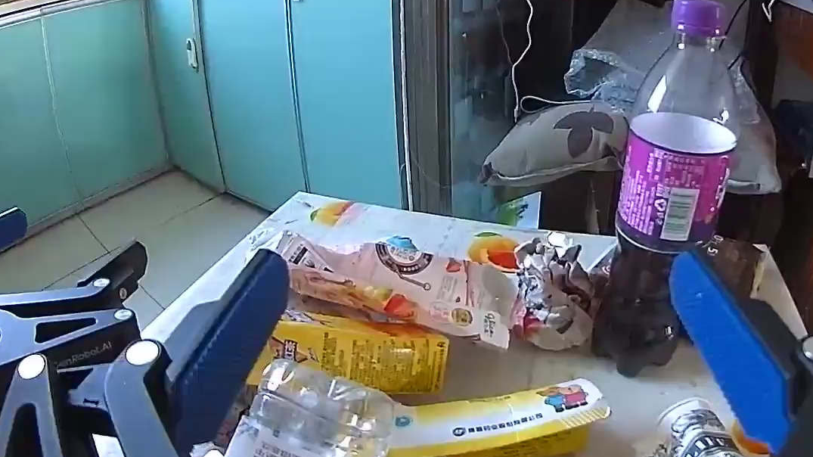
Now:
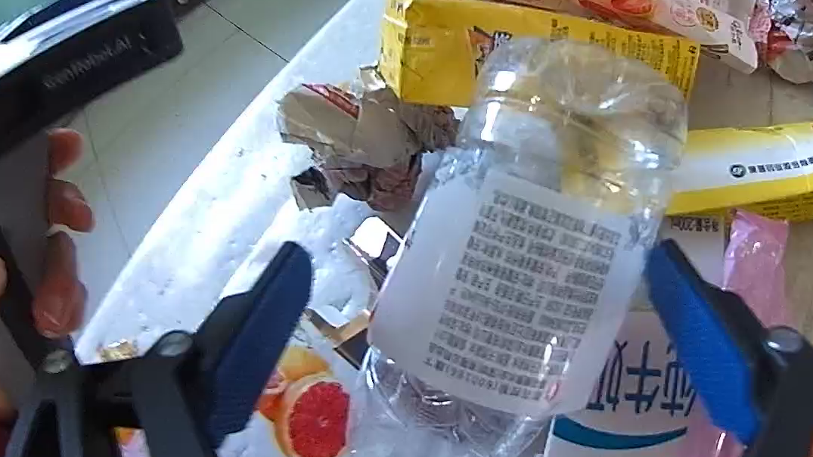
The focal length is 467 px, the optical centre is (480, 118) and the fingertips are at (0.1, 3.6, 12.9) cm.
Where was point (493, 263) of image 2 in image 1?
out of view
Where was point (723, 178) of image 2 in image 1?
[446, 437]
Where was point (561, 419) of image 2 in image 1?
out of view
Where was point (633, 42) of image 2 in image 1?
[387, 345]
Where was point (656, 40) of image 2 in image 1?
[408, 342]
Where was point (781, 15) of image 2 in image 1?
[533, 303]
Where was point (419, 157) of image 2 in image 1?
[239, 418]
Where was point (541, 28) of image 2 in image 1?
[316, 338]
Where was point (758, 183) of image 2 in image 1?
[474, 439]
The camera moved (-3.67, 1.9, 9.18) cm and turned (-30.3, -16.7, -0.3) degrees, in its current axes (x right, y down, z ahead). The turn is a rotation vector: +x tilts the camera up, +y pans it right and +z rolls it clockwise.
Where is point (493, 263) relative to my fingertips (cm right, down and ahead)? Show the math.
Match in image 1: out of view, so can't triangulate
Estimated depth ≈ 9.2 cm
Right of the camera ≈ 0.3 cm
Down from the camera ≈ 3.0 cm
From the fingertips = (right, down, depth) - fingertips = (0.3, 3.0, 9.2) - (0.1, 3.6, 12.9) = (0.2, -0.6, -3.7) cm
Between the fingers? maybe
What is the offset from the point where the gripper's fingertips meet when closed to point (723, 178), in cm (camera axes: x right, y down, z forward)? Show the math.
Match in image 1: (446, 437)
Lens distortion: too large to triangulate
Estimated depth ≈ 14.5 cm
Right of the camera ≈ 8.4 cm
Down from the camera ≈ 2.1 cm
From the fingertips = (right, down, depth) - fingertips = (8.4, 2.1, 14.5) - (0.1, 3.6, 12.9) = (8.3, -1.5, 1.6) cm
Between the fingers? no
